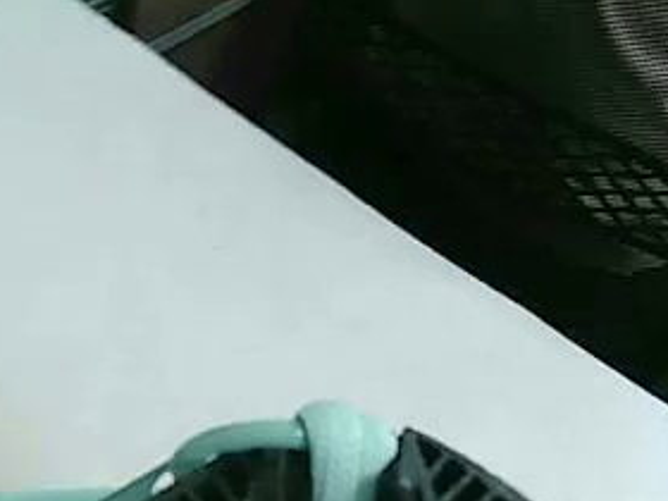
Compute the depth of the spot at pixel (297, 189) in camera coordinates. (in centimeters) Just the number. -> 53.7
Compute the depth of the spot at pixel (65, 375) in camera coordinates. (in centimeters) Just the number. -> 41.1
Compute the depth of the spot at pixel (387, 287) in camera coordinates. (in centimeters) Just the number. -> 51.4
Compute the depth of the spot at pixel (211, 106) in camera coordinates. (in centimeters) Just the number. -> 55.5
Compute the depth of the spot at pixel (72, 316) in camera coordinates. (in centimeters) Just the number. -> 43.2
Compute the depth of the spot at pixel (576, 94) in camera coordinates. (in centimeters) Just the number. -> 86.2
